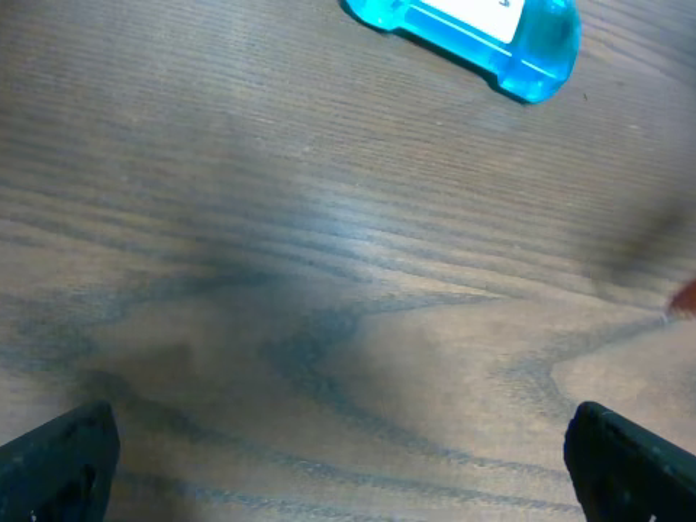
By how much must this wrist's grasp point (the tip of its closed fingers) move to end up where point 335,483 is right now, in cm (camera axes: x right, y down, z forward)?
(-0.2, 4.8, 7.8)

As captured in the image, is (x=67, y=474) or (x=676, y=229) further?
(x=676, y=229)

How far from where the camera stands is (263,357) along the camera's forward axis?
7.14 inches

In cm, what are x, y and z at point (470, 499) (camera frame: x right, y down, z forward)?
(4.8, 9.4, 18.6)

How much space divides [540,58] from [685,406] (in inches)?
7.62

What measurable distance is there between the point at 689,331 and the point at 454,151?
0.160 meters

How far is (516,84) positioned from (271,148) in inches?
5.76

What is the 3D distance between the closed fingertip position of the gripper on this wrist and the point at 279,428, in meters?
0.086

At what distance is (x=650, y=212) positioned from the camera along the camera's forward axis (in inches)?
10.99

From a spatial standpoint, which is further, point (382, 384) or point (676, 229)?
point (676, 229)

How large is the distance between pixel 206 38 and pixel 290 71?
0.043 m

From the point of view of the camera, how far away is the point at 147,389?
0.541 ft

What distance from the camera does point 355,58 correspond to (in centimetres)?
25.2

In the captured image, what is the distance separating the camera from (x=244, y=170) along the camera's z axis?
208 millimetres

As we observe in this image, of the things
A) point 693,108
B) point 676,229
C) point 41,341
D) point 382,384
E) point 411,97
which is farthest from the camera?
point 693,108

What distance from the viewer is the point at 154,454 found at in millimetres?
158

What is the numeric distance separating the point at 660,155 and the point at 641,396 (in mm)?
161

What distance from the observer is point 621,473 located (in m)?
0.078

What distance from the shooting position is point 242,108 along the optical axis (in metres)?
0.219

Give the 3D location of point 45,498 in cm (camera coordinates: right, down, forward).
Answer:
(-5.1, 4.0, 7.8)

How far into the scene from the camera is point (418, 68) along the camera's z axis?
0.865 ft

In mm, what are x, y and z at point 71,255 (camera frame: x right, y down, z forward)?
(-103, -2, 173)

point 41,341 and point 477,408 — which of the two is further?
point 477,408

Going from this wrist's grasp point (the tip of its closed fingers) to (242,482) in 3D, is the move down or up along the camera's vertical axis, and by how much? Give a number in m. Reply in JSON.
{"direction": "down", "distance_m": 0.044}

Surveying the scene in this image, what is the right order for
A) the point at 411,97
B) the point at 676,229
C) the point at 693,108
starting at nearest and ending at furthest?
the point at 411,97
the point at 676,229
the point at 693,108

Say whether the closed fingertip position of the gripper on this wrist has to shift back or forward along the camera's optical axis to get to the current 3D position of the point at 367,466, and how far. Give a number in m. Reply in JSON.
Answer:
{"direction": "forward", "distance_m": 0.084}

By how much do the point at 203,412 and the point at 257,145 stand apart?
11.7cm
